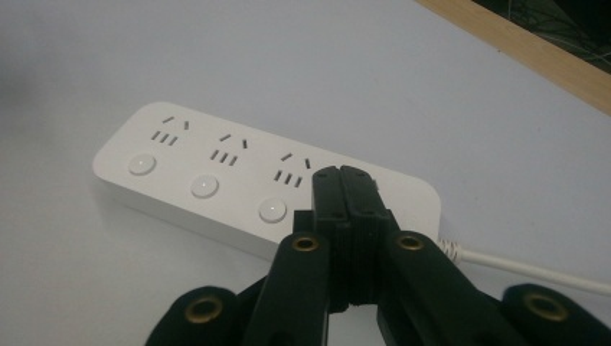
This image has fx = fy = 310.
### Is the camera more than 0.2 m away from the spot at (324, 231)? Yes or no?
No.

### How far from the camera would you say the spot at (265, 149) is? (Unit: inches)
About 8 in.

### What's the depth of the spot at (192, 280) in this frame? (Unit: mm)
About 179 mm.

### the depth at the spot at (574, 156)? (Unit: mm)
About 238 mm.

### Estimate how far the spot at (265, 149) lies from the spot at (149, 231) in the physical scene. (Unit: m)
About 0.09 m.

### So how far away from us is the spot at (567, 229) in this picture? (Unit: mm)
About 204 mm.

